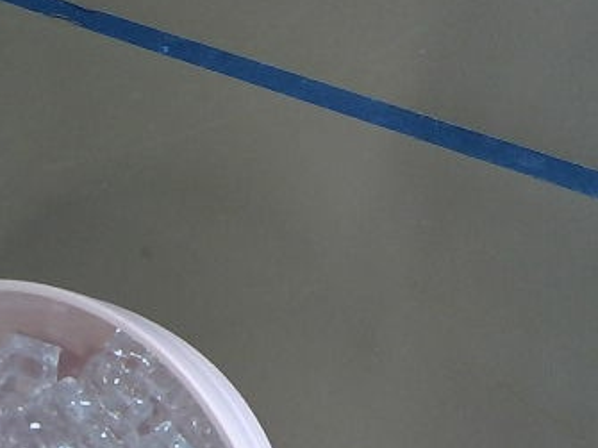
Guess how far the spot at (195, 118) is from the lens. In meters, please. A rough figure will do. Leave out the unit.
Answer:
0.36
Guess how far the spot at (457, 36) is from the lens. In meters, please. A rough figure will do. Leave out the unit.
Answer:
0.33
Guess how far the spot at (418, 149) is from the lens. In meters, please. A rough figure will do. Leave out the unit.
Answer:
0.33
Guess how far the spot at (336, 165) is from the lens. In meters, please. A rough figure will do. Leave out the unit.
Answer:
0.34
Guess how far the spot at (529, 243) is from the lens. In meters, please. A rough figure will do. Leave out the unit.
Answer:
0.32
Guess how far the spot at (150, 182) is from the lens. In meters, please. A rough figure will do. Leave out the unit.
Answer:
0.37
